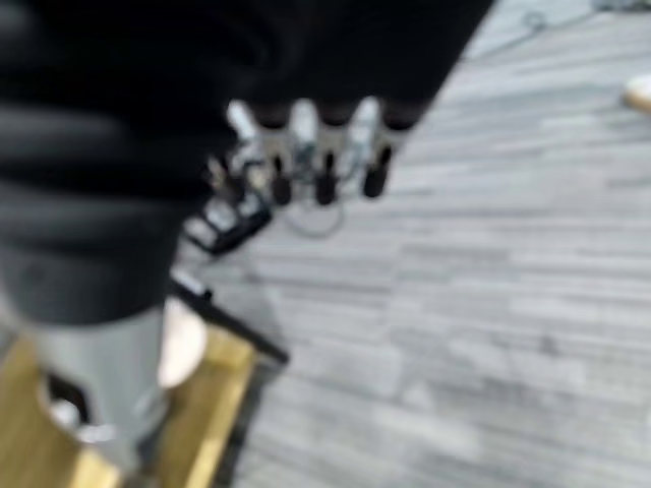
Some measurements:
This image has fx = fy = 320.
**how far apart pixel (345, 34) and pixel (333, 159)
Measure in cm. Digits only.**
7.6

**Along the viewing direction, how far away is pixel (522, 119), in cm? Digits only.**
83.4

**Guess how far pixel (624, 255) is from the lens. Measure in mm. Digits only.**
568

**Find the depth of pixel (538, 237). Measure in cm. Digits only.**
64.2

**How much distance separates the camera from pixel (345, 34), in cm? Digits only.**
7.1

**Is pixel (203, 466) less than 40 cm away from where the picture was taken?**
No.

